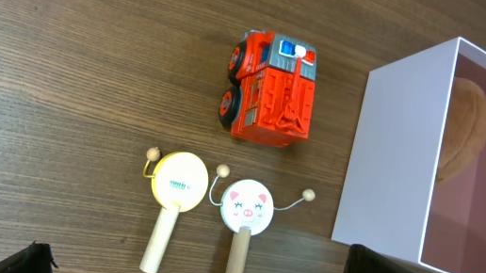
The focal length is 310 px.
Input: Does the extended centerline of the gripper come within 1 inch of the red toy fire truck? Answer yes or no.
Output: No.
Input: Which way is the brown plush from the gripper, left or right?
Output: right
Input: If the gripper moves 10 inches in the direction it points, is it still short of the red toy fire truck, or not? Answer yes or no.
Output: No.
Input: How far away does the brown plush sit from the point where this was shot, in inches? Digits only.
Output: 11.5
